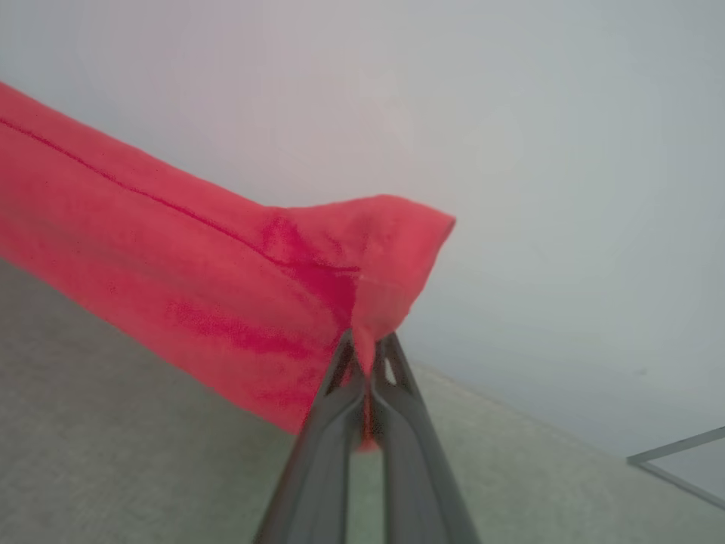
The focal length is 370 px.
> How far does the spot at pixel (677, 236) lie from the point of view of this shot? No need to be exact.
10 inches
> camera to the spot at pixel (66, 390) distance pls
No need to be exact.
6 inches
> The spot at pixel (602, 509) closer than 20 inches to the lens?
Yes
> Depth check: which is nearer the camera, the spot at pixel (135, 480) or the spot at pixel (413, 112)?
The spot at pixel (135, 480)
> Tell me the distance from the viewpoint to the spot at pixel (183, 465). No need to be exact.
6 inches
> How far from the spot at pixel (413, 112) is the spot at pixel (135, 480)? No need to be exact.
10 inches
> What's the z-distance of the spot at pixel (269, 437) from the camera? No need to be exact.
7 inches
